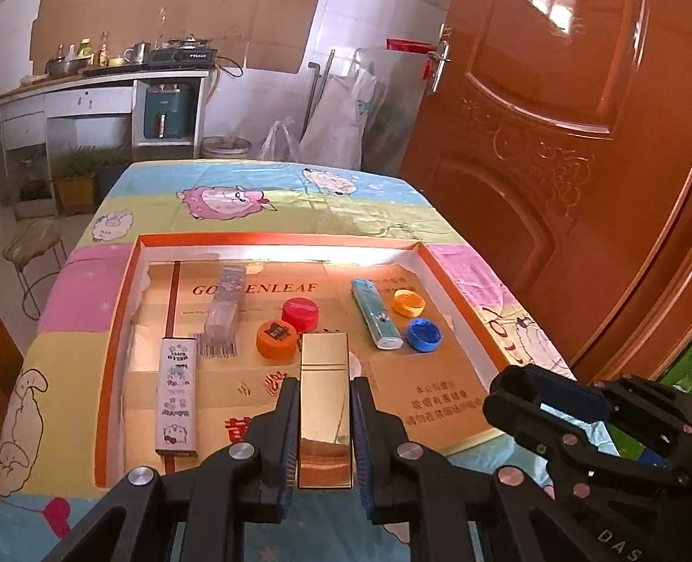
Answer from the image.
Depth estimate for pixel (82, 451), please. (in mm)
134 millimetres
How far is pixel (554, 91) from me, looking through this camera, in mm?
525 millimetres
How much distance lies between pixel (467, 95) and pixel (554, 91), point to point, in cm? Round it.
30 centimetres
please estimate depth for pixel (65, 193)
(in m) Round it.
1.24 metres
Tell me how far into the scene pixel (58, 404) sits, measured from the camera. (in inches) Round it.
6 inches
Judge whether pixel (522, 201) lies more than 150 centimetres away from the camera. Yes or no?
no
